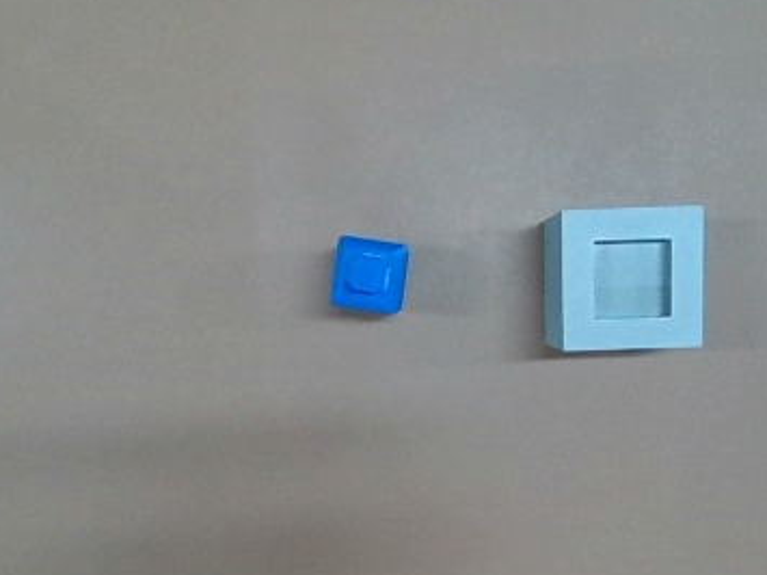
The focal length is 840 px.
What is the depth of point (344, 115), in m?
0.598
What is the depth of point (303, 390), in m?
0.623
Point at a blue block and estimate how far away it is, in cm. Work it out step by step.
Pixel: (625, 269)
Opposite edges: (623, 207), (625, 348)
Size in pixels = sqrt((625 - 623)**2 + (348 - 207)**2) = 141 px
Real size ~ 8.9 cm
Depth = focal length * real size / size in pixels = 840 * 8.9 / 141 = 53.0 cm
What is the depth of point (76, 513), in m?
0.638
